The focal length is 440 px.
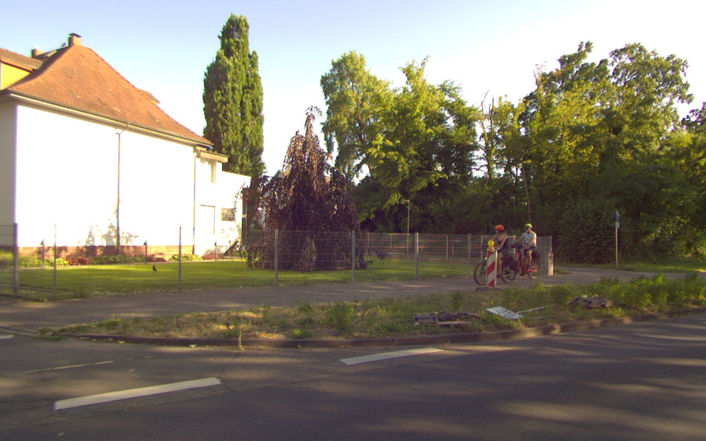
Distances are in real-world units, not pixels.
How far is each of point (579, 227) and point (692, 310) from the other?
61.7ft

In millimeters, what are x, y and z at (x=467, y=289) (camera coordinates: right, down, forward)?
(2683, 1561, 10362)

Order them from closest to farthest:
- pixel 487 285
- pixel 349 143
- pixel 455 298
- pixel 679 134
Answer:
pixel 455 298 → pixel 487 285 → pixel 679 134 → pixel 349 143

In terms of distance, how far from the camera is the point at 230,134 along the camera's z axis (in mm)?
43214

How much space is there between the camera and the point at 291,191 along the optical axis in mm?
19509

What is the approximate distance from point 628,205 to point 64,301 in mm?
34026

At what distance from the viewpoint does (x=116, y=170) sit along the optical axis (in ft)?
74.7

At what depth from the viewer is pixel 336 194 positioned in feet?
58.3

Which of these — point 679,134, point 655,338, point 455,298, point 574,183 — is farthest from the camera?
point 679,134

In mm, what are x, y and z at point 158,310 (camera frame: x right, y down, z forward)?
(-3398, 1515, 7617)

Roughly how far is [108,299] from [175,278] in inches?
131

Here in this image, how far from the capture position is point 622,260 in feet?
79.4

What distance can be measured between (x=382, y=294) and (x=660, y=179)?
29.5 metres

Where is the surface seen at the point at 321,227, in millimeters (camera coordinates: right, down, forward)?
(-1369, 295, 19038)

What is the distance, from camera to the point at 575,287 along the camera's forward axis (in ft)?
35.1

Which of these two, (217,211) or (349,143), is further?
(349,143)

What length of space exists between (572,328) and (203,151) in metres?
25.1

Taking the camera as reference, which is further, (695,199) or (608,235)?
(695,199)

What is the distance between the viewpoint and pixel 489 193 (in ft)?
123

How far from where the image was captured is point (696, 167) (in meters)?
39.6

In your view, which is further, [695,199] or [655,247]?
[695,199]

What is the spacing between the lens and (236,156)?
140 ft

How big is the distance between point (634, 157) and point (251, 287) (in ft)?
107
